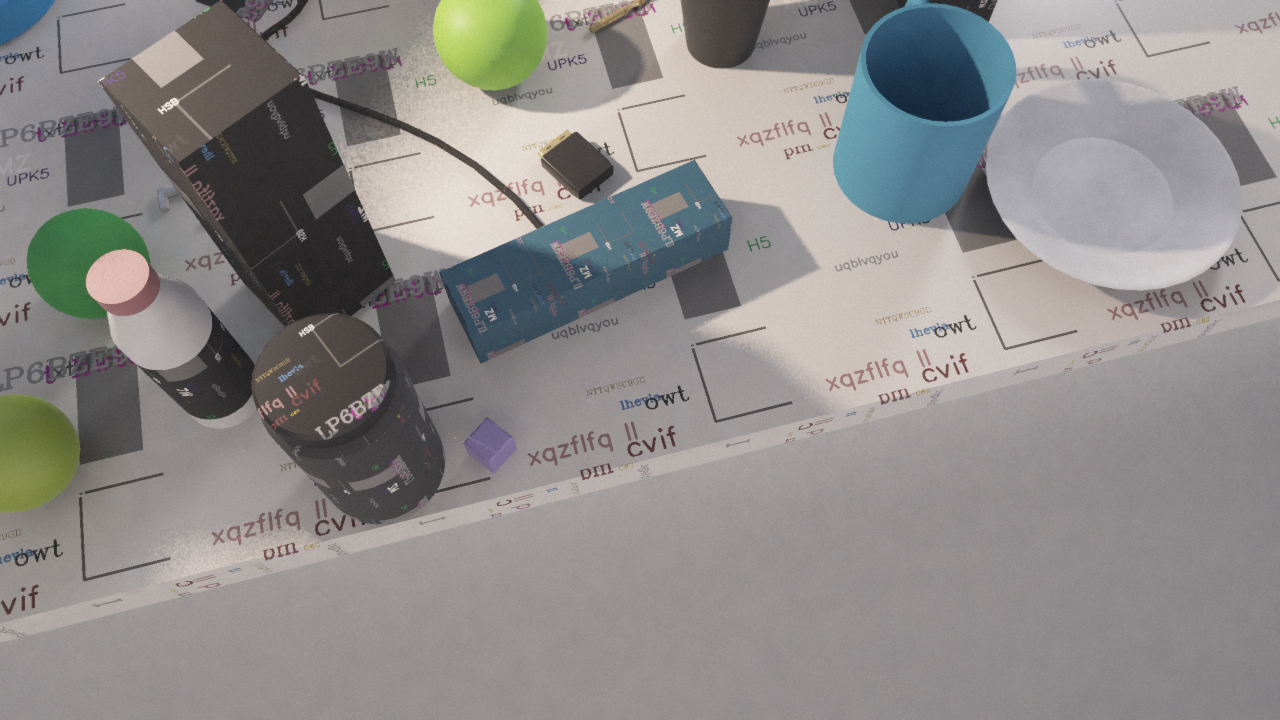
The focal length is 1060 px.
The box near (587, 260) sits 637 millimetres from the camera.
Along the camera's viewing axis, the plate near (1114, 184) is 699 millimetres out.
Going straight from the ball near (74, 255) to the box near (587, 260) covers 295 millimetres.
